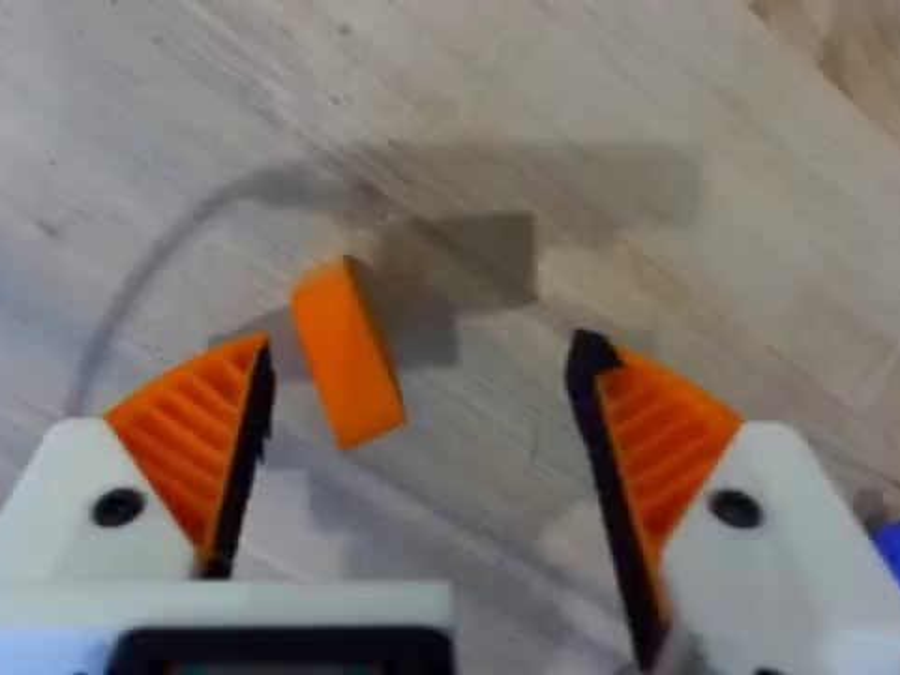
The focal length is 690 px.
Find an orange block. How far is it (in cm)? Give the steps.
Pixel: (338, 334)
Endpoints: (310, 365), (379, 340)
Size in pixels = sqrt((379 - 310)^2 + (365 - 340)^2) = 73 px
Actual size ≈ 2.0 cm
Depth = focal length * actual size / size in pixels = 690 * 2.0 / 73 = 18.9 cm
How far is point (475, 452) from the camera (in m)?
0.279
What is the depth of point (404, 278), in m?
0.260
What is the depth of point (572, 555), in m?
0.294
